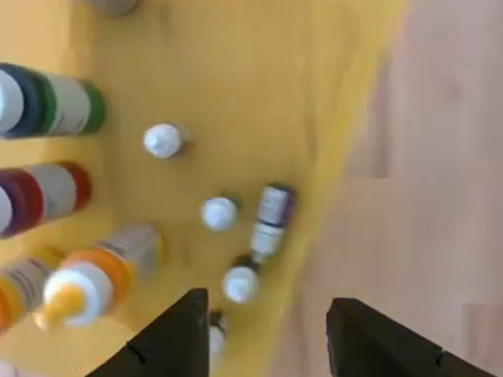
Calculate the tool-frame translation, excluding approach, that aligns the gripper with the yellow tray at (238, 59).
Move the gripper 0.7 centimetres left and 6.0 centimetres up.
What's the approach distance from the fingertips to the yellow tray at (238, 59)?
Around 18.5 centimetres to go.
